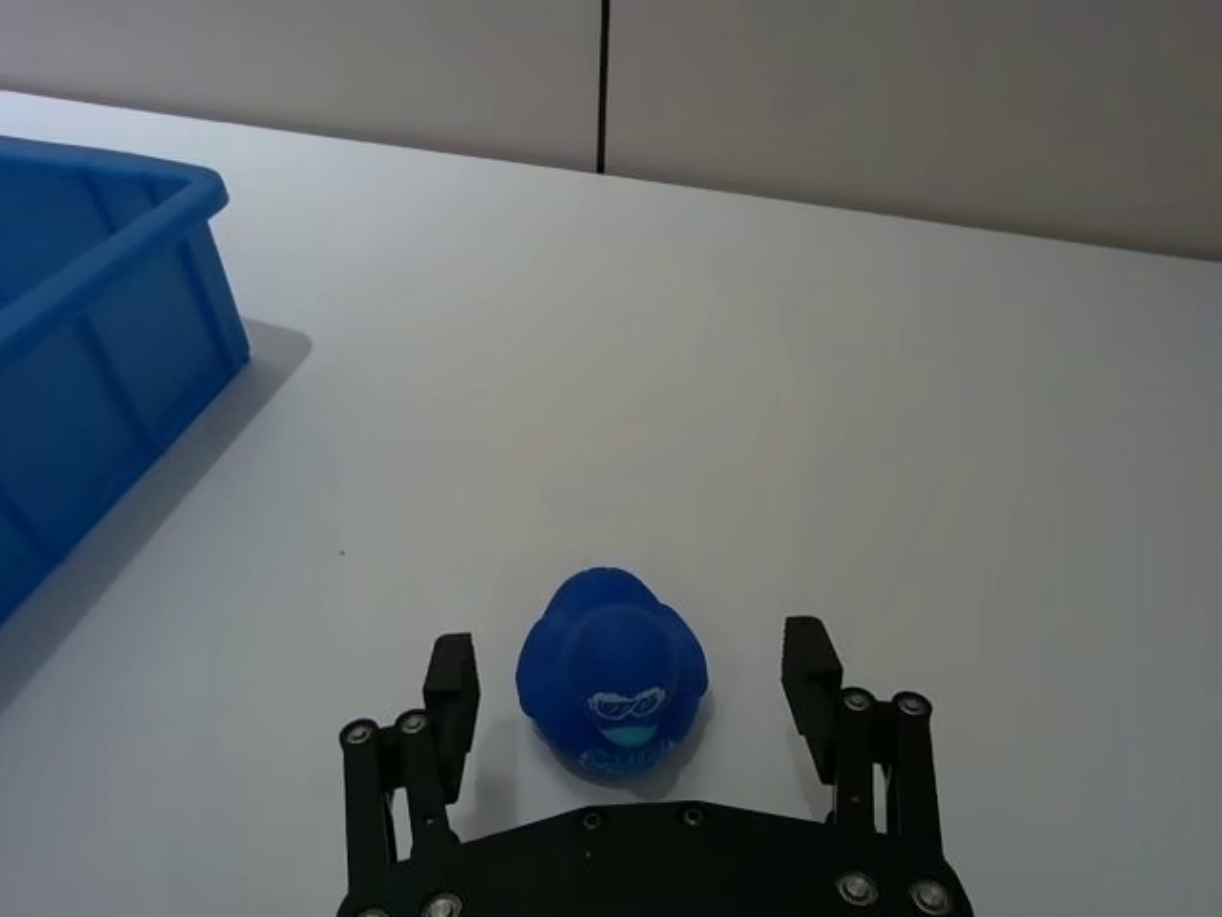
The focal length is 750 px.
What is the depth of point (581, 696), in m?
0.161
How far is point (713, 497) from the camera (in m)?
0.251
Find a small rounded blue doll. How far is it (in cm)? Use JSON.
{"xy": [613, 673], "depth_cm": 15.8}
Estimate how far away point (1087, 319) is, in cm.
33.6
